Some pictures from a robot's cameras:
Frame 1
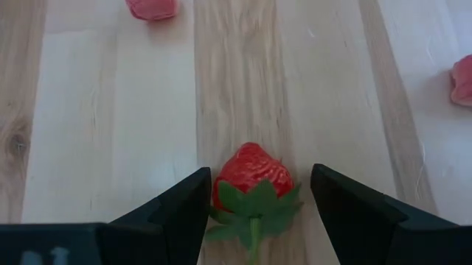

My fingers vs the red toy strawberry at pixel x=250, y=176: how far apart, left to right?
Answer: Left 0.2 in
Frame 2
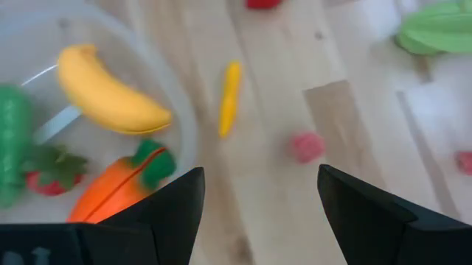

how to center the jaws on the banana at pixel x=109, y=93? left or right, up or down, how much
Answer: Left 4.0 in, up 1.0 in
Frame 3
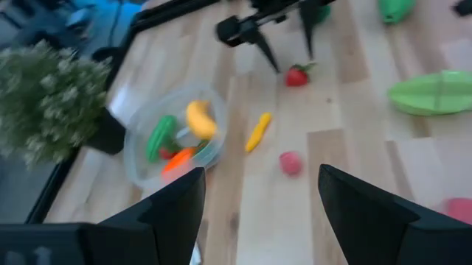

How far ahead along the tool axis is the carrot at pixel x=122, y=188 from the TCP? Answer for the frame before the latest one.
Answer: 1.5 in
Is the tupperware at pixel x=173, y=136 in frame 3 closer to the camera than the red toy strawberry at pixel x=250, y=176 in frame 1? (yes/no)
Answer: No
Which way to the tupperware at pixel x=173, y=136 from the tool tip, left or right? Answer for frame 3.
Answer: Left
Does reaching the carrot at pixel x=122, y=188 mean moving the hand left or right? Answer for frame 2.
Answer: Left
